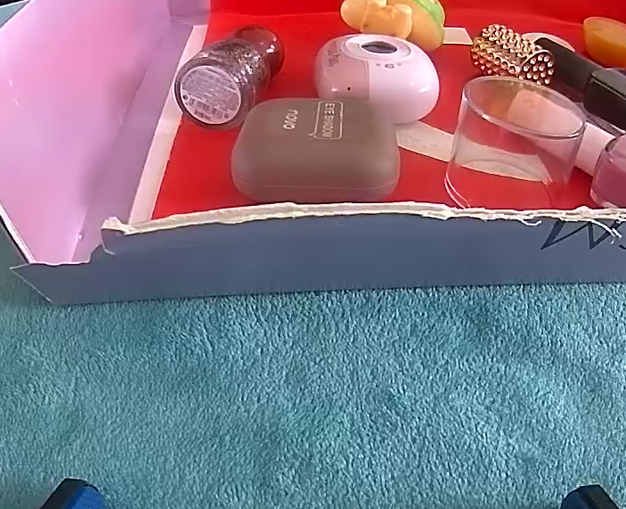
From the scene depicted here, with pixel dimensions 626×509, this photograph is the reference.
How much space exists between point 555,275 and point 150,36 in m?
0.213

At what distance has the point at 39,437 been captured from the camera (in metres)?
0.112

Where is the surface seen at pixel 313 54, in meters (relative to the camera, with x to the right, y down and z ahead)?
(0.000, -0.091, 0.240)

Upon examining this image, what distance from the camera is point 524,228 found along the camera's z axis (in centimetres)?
11.0

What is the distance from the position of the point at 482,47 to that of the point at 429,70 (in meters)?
0.049

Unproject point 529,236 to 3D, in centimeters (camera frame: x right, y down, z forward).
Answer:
(4.7, -0.5, 11.3)

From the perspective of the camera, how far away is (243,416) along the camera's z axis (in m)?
0.117

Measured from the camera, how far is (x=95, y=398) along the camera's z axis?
0.120 metres

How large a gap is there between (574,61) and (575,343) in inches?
5.83

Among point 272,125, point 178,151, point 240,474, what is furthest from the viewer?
point 178,151

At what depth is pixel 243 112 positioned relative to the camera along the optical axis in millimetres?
190

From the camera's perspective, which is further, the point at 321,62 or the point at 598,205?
the point at 321,62

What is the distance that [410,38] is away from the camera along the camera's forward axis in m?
0.222

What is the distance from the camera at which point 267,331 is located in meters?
0.133

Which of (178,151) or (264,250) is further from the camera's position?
(178,151)

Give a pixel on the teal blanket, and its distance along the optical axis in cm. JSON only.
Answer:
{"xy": [334, 406], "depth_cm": 11.8}

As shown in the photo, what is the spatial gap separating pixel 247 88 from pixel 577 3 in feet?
0.695

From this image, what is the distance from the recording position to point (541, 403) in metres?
0.117
